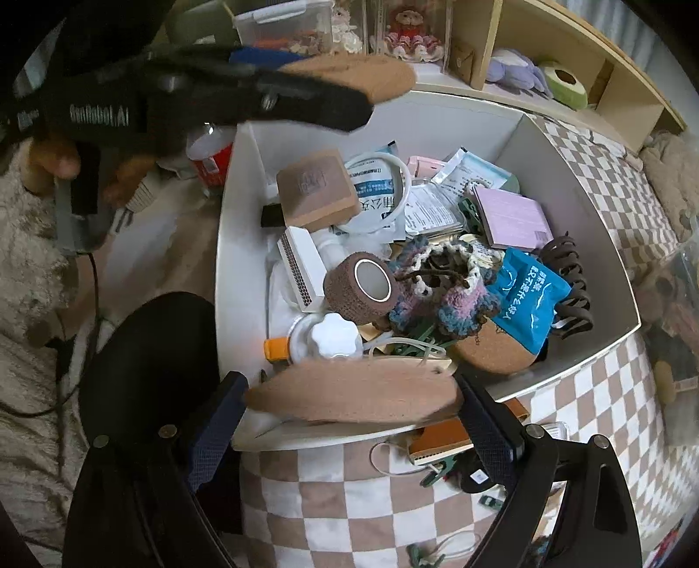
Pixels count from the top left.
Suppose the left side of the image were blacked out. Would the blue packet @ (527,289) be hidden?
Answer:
no
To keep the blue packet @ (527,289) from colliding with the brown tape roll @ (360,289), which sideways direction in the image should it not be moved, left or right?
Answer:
left
